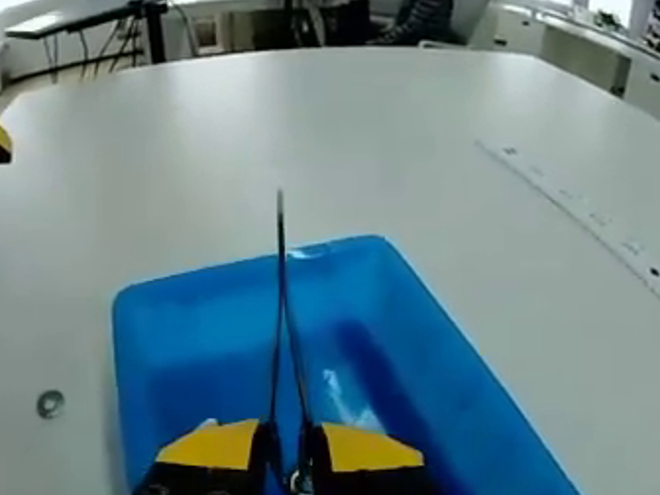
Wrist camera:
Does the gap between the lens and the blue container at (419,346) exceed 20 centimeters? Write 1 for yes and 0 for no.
0
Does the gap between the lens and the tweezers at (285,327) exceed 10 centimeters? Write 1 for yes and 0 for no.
1
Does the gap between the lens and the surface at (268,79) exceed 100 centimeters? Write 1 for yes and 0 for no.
0
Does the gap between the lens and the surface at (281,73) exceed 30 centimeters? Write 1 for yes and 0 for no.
1
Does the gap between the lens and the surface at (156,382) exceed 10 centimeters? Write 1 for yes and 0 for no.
1
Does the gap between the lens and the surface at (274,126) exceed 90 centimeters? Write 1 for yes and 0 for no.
0
